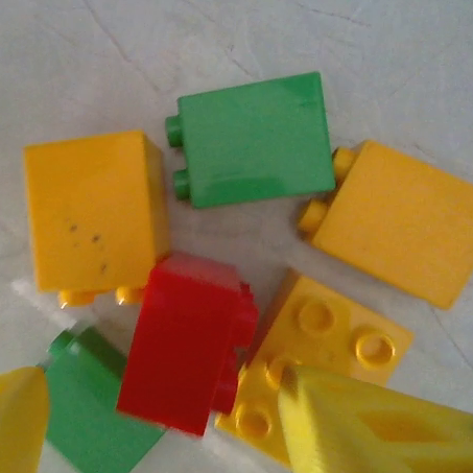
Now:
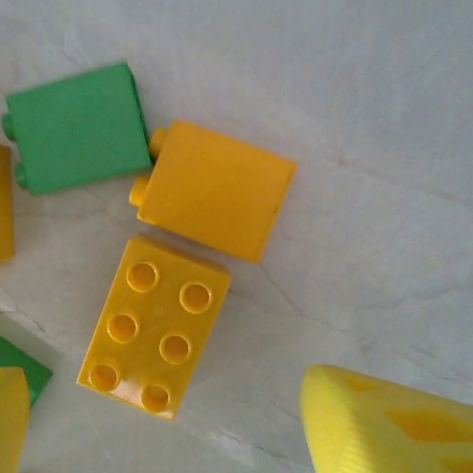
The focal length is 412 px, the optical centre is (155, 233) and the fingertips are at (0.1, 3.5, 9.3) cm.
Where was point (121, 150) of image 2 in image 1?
[303, 169]
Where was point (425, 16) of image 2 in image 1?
out of view
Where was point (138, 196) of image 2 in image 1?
[312, 221]
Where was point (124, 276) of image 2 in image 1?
[292, 313]
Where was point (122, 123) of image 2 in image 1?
[308, 139]
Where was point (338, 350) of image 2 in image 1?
out of view
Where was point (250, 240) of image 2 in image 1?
[443, 288]
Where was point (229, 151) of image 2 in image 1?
[430, 182]
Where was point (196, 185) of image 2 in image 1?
[386, 216]
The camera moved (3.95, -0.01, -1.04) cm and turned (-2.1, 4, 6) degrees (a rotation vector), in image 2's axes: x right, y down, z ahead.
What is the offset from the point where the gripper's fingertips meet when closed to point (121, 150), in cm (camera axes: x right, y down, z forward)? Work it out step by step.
Match in image 1: (303, 169)
Lens distortion: small
Without the rotation = (303, 169) rotated by (2.1, -4, -6) degrees = (264, 142)
Disparity in x = 264 - 121 = 143 px
Pixels from centre = 264 - 155 = 109 px
Depth = (focal length * move right - pixels from centre * move ahead) / disparity = (412 * 3.95 - 109 * (-1.04)) / 143 = (1627.4 - (-113.36)) / 143 = 1740.76 / 143 = 12.2 cm
Right of the camera = (x - centre x) * depth / focal length = (121 - 155) * 12.2 / 412 = -1.0 cm
Down from the camera = (y - centre y) * depth / focal length = (150 - 233) * 12.2 / 412 = -2.5 cm
Offset = (right, down, depth) - fingertips = (-1.0, -2.5, 12.2) - (0.1, 3.5, 9.3) = (-1.1, -6.0, 2.9) cm
Between the fingers? no
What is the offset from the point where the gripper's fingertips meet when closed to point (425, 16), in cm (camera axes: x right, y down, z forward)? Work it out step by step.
Match in image 1: out of view, so can't triangulate
Estimated depth ≈ 12.4 cm
Right of the camera = (x - centre x) * depth / focal length = (425 - 155) * 12.4 / 412 = 8.1 cm
Down from the camera = (y - centre y) * depth / focal length = (16 - 233) * 12.4 / 412 = -6.5 cm
Offset = (right, down, depth) - fingertips = (8.1, -6.5, 12.4) - (0.1, 3.5, 9.3) = (8.0, -10.0, 3.1) cm
Between the fingers? no
